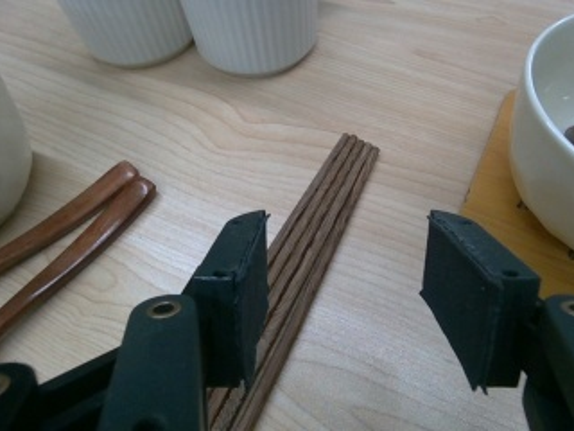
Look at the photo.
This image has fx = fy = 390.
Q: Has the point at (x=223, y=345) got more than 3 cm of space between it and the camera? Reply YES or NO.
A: YES
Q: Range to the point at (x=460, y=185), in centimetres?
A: 19.9 cm
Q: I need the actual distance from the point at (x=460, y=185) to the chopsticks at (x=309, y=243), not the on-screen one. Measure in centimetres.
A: 8.6 cm
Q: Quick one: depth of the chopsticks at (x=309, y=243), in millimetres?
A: 186 mm
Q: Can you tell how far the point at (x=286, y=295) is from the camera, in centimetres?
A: 17.3 cm
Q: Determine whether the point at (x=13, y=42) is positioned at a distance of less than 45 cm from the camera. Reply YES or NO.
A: YES
